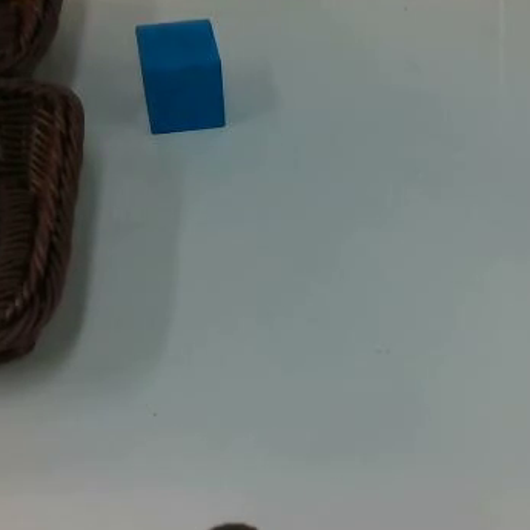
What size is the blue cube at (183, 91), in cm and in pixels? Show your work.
True size ≈ 6.5 cm
Edge pixels: (175, 24), (189, 129)
Size in pixels = √((189 - 175)² + (129 - 24)²) = 106 px
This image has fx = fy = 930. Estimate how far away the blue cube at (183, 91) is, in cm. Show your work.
Distance from the camera = focal length · true size / size in pixels = 930 · 6.5 / 106 = 57.0 cm
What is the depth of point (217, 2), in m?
0.714
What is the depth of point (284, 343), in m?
0.498
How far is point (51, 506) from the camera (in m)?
0.433
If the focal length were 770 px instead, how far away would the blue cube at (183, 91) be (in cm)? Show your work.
Distance from the camera = focal length · true size / size in pixels = 770 · 6.5 / 106 = 47.2 cm
